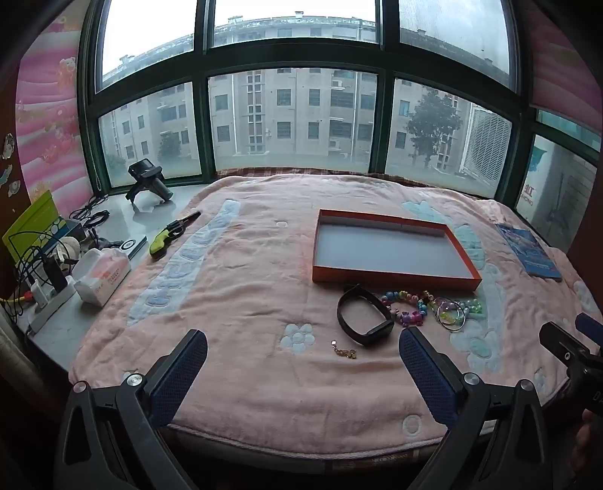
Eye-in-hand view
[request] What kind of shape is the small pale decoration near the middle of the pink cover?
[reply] a flower
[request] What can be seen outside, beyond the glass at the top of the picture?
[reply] It is a long building with several floors and many windows.
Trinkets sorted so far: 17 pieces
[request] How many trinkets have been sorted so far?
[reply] 17 pieces
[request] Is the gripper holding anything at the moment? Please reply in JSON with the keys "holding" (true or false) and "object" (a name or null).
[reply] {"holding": false, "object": null}
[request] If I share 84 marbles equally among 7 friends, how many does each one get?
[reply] Each friend gets 12 marbles.
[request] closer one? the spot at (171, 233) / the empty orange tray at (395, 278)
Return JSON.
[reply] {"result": "empty orange tray"}
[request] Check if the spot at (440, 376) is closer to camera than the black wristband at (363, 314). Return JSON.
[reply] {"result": true}
